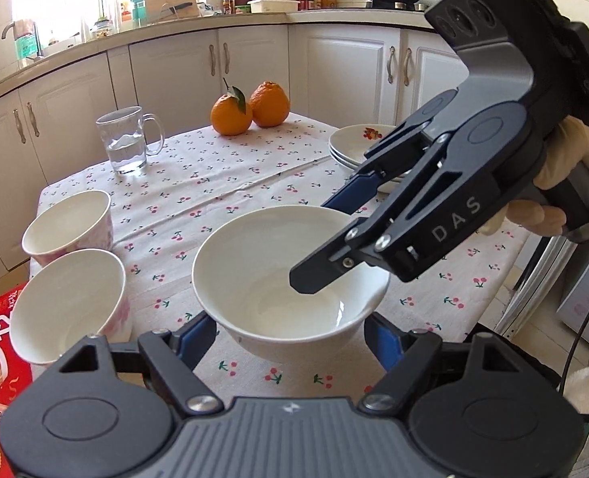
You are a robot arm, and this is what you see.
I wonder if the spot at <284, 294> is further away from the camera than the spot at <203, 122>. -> no
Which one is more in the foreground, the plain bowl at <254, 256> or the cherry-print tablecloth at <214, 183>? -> the plain bowl
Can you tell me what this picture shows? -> A gripper holds a bowl over a kitchen table with a patterned tablecloth, where more bowls, a glass mug and some fruit are set out.
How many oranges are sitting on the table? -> Two oranges
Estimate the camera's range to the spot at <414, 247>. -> 9.6 centimeters
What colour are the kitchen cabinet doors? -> The cabinet doors are white.
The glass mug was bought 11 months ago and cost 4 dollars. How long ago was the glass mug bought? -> 11 months ago
